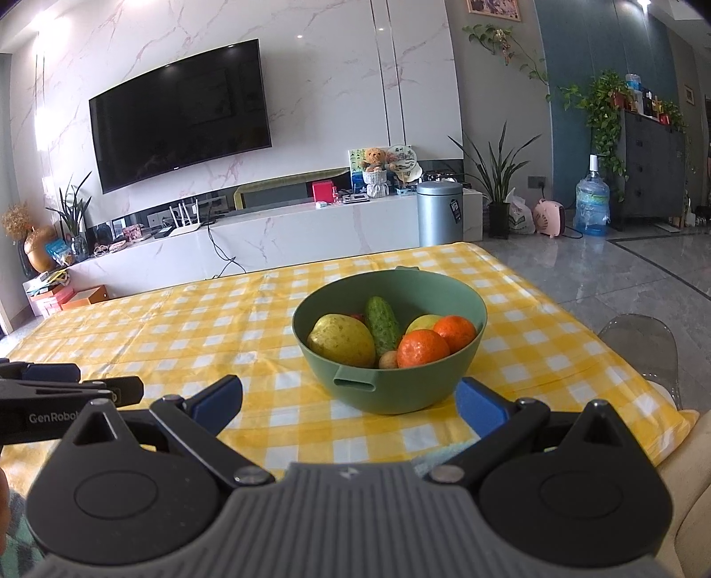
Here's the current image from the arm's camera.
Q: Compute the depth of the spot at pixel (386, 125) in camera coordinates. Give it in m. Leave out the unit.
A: 1.86
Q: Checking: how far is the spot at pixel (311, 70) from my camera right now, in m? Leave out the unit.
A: 1.66
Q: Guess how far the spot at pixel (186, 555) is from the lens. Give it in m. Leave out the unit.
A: 0.03
